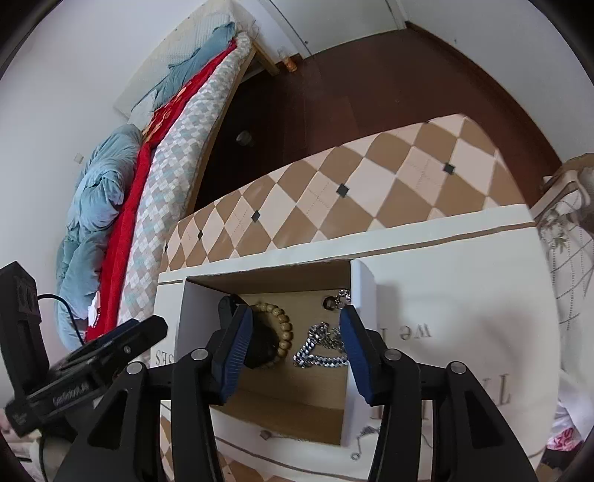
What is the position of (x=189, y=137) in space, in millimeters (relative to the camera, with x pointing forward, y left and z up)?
(609, 338, 365)

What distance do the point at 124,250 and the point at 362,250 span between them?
1.814 ft

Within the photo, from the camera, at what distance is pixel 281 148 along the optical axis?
103.8 cm

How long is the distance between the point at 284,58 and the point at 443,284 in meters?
1.941

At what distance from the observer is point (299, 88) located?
1.203 m

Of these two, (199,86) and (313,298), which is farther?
(199,86)

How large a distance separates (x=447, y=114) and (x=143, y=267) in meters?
1.144

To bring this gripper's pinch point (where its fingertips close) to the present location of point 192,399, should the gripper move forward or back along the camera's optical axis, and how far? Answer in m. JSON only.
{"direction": "back", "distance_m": 0.077}

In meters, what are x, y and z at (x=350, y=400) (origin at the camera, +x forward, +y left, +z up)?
(0.104, -0.030, -0.081)

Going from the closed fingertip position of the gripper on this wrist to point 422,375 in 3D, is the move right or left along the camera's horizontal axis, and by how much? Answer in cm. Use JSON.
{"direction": "right", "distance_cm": 4.4}

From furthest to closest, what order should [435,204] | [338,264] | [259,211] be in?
[259,211], [435,204], [338,264]

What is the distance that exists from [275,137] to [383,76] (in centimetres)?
69.8

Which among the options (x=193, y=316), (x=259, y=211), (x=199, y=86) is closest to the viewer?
(x=193, y=316)

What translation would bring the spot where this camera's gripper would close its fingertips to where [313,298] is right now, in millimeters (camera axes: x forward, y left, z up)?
(85, -16, -8)

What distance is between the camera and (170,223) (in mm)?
497

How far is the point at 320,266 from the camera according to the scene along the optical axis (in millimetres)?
154

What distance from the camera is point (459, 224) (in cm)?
16.4

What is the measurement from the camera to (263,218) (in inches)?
11.19

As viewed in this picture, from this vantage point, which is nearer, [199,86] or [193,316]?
[193,316]

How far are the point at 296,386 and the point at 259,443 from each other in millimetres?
92

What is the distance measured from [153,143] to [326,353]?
816 mm

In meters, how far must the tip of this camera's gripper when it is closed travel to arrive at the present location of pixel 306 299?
0.089

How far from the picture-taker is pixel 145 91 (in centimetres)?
135.9

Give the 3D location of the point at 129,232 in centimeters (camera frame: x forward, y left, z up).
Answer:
(48.1, 43.1, 5.1)

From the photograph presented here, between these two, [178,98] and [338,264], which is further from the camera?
[178,98]

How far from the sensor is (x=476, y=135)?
0.172 m

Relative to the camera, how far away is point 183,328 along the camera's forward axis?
0.661 feet
